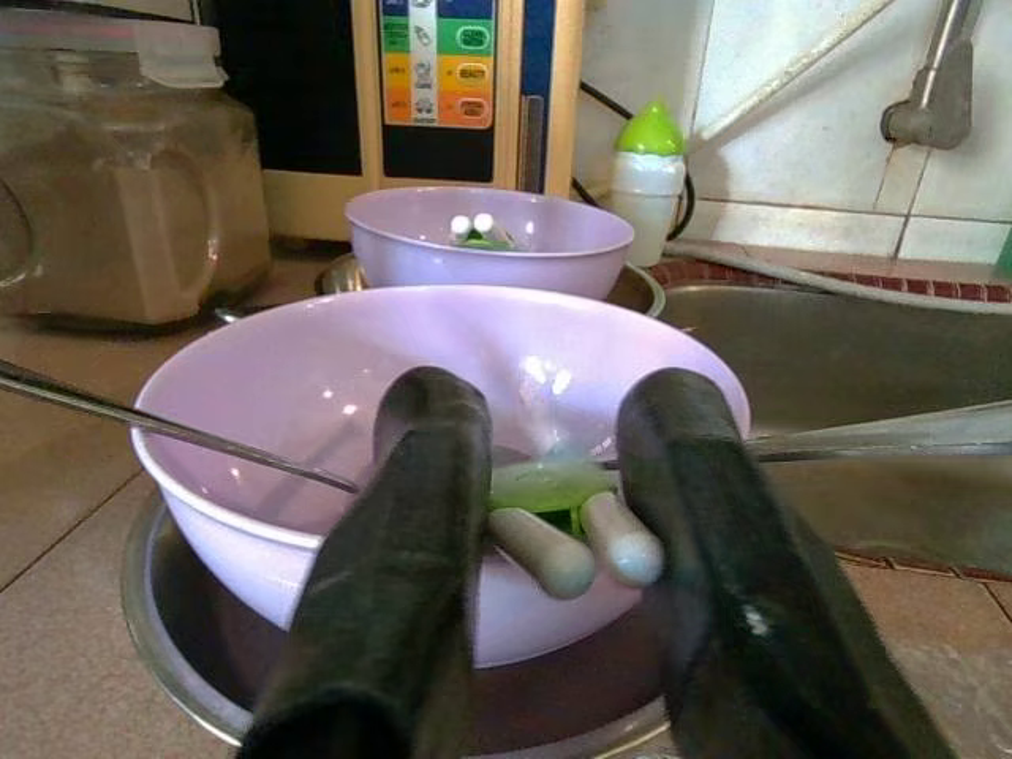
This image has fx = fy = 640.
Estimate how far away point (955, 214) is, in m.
0.53
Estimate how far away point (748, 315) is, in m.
0.49
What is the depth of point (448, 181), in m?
0.41
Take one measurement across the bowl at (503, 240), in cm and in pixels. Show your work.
Actual size ~ 12.7 cm
Edge pixels: (352, 232), (626, 248)
Size in the image = sqrt((626 - 352)**2 + (248 - 232)**2) = 274 px
